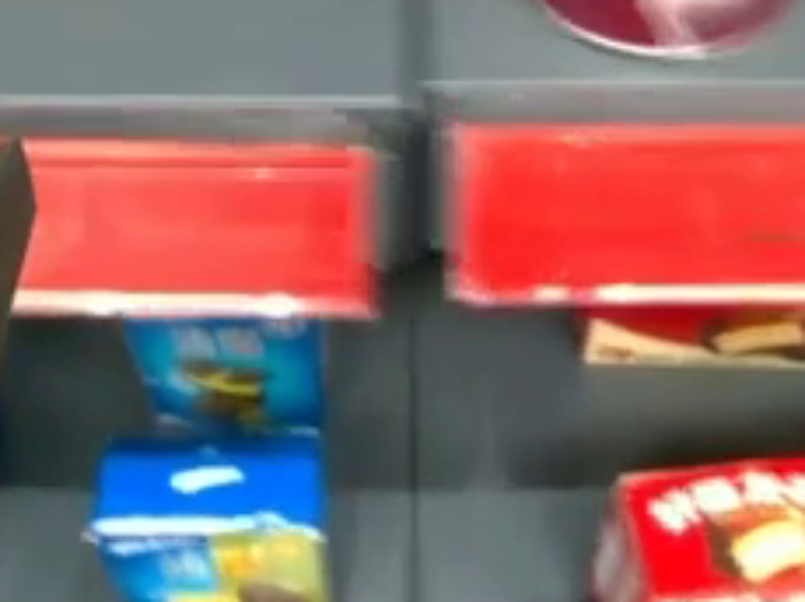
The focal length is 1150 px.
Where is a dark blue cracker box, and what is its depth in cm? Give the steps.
Position in the image: (229, 365)
Opposite edges: (141, 374), (323, 374)
Apparent size = 323 − 141 = 182 px
Actual size ≈ 9.6 cm
Depth = focal length × actual size ÷ apparent size = 1150 × 9.6 ÷ 182 = 60.7 cm
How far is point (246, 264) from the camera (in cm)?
25.2
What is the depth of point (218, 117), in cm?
25.1
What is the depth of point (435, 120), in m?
0.25
